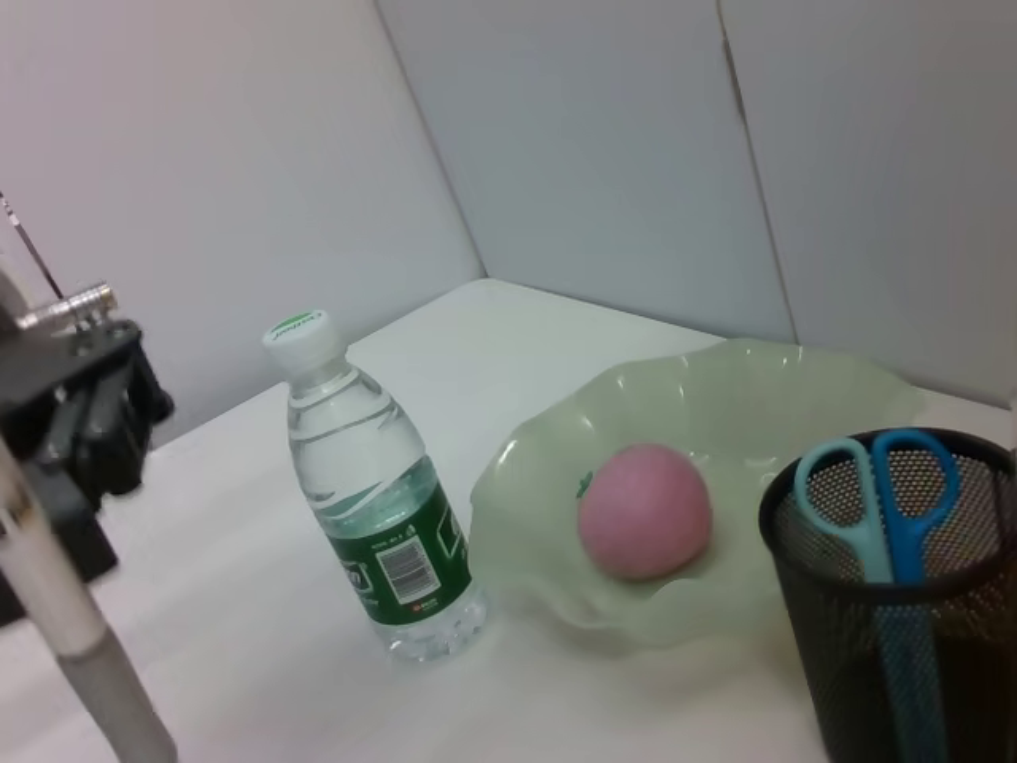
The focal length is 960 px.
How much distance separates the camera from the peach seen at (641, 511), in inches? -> 17.5 inches.
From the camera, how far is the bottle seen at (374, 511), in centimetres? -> 43.4 centimetres.
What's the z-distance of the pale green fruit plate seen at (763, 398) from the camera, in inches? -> 20.6 inches.
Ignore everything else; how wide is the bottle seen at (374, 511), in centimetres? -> 5.8 centimetres.
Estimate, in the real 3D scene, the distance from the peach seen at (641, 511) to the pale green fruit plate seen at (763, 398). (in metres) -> 0.120 metres.
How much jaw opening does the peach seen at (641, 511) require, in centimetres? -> 6.4 centimetres.
